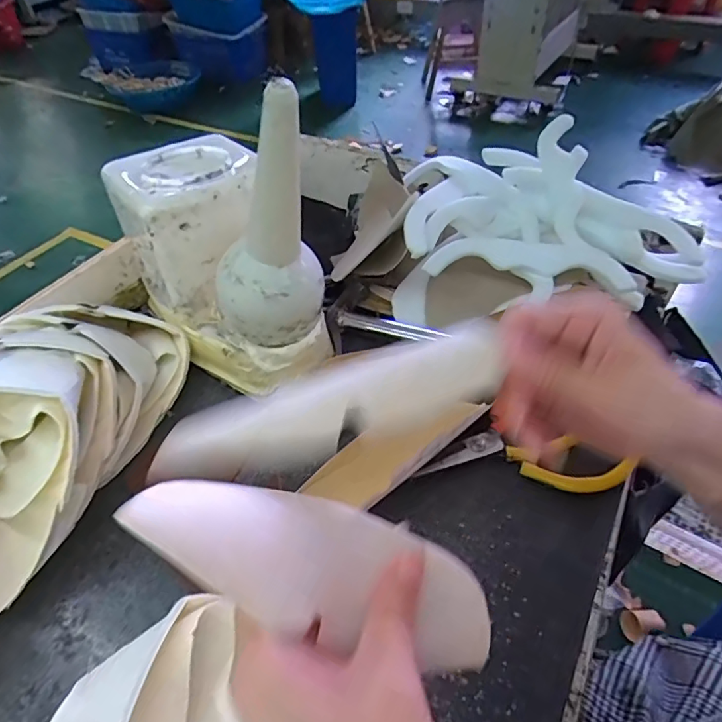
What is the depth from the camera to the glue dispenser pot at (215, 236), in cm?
46.2
